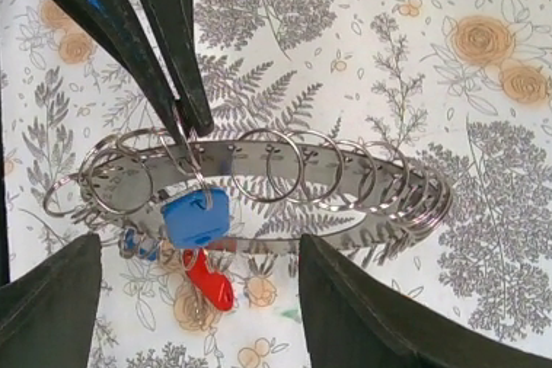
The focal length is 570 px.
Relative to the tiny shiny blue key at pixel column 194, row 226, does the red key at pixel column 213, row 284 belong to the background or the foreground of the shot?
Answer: the background
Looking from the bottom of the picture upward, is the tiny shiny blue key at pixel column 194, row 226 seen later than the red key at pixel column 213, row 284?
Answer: yes
